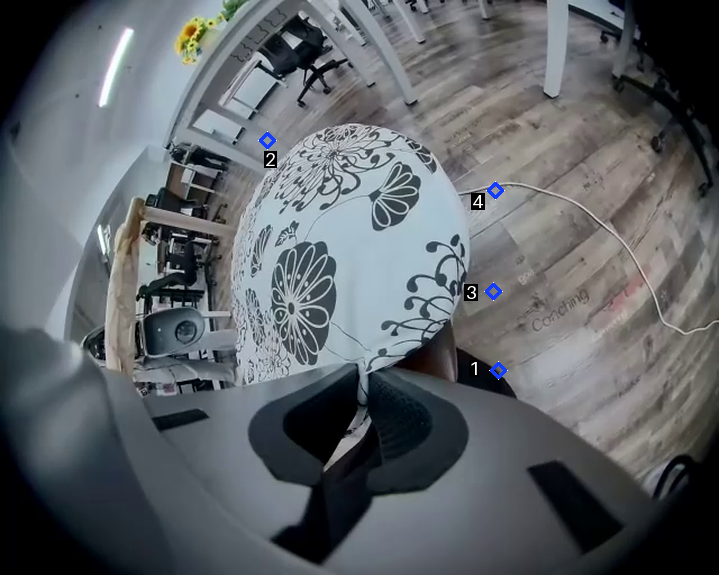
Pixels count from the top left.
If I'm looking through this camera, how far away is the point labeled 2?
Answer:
It's 154.4 centimeters away.
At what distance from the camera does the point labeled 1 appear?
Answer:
39.5 centimeters or so.
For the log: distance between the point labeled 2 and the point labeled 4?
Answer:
It's about 239.4 centimeters.
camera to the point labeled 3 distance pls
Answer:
Roughly 42.7 centimeters.
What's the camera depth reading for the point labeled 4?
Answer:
It's 42.7 centimeters away.
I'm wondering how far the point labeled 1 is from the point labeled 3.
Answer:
That's roughly 23.8 centimeters.
